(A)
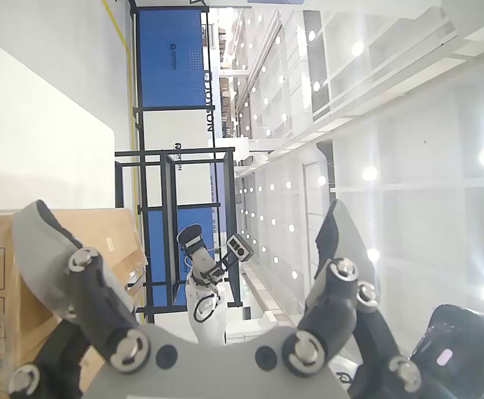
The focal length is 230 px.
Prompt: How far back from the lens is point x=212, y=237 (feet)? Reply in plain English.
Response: Point x=212, y=237 has a depth from the camera of 10.9 ft.

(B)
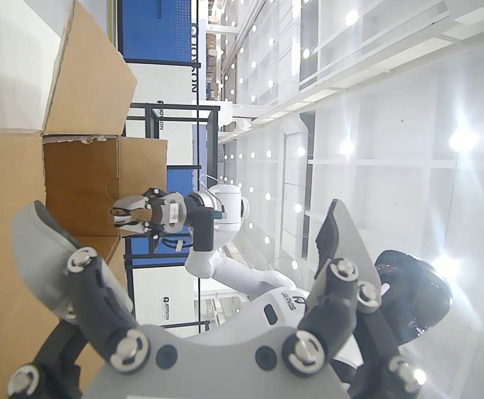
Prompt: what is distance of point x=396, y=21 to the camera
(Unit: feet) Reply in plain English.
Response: Relative to the camera, point x=396, y=21 sits at a depth of 12.6 ft.

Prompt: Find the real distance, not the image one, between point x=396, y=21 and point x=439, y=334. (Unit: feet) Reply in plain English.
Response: The estimated distance from point x=439, y=334 to point x=396, y=21 is 16.0 ft.

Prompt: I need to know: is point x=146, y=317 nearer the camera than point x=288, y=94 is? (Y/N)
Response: Y

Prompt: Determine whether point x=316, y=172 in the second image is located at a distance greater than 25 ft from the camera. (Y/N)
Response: N

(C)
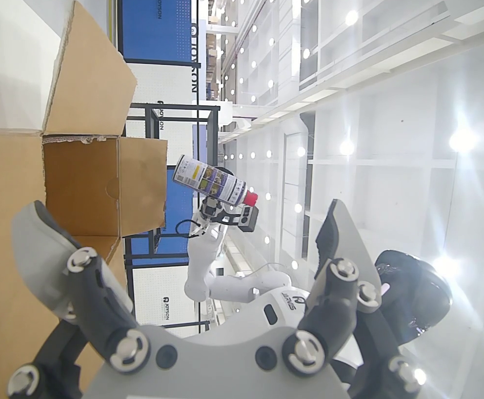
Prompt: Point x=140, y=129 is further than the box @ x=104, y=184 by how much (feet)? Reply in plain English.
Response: Relative to the box @ x=104, y=184, point x=140, y=129 is further back by 8.1 ft.

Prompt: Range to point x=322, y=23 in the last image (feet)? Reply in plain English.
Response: The image puts point x=322, y=23 in the last image at a depth of 15.7 ft.

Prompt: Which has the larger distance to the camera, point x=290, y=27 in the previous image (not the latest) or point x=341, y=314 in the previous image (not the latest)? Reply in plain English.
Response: When point x=290, y=27 in the previous image (not the latest) and point x=341, y=314 in the previous image (not the latest) are compared by camera distance, the farther is point x=290, y=27 in the previous image (not the latest).

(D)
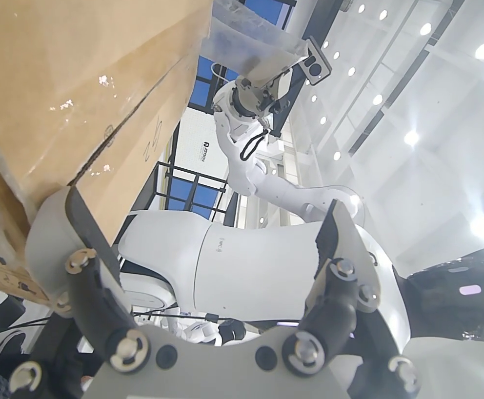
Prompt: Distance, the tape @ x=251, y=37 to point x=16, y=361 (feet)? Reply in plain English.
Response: The 3D distance between the tape @ x=251, y=37 and point x=16, y=361 comes to 5.6 ft.

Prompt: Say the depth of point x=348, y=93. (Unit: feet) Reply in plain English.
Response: Point x=348, y=93 sits 18.9 ft from the camera.

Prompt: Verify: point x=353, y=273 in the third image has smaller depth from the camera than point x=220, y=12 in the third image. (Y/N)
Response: Y

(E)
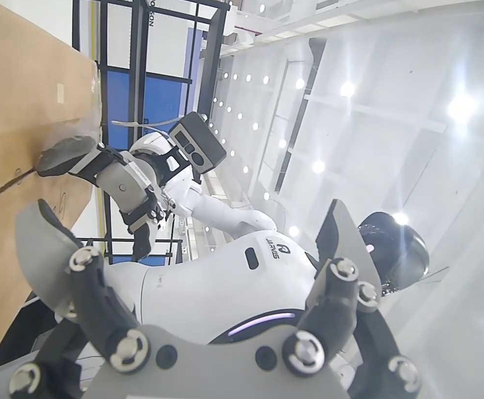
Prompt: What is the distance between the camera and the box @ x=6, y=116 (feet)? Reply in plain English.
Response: The range from the camera to the box @ x=6, y=116 is 0.4 ft.

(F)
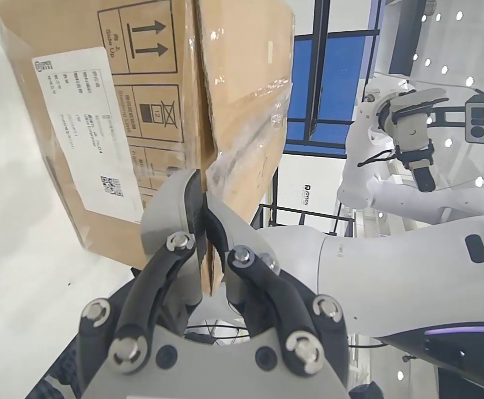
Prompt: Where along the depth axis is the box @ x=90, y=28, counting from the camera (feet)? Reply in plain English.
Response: The distance from the camera to the box @ x=90, y=28 is 0.4 ft.

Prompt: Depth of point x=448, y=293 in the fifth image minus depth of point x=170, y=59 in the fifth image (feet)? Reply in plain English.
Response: The distance from the camera to point x=448, y=293 in the fifth image exceeds that to point x=170, y=59 in the fifth image by 4.1 ft.

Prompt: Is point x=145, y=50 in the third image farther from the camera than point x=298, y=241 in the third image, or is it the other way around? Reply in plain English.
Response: Comparing point x=298, y=241 in the third image and point x=145, y=50 in the third image, the more distant object is point x=298, y=241 in the third image.

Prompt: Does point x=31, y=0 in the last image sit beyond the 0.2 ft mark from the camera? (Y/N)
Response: Y

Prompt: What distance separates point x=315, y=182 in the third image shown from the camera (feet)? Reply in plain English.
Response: Looking through the camera, point x=315, y=182 in the third image shown is about 19.1 ft away.

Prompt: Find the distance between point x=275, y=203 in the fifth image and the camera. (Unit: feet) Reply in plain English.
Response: The depth at point x=275, y=203 in the fifth image is 20.7 ft.

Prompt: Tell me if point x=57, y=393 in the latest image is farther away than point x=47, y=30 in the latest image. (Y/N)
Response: Y

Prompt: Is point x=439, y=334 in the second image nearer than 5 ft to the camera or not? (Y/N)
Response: N

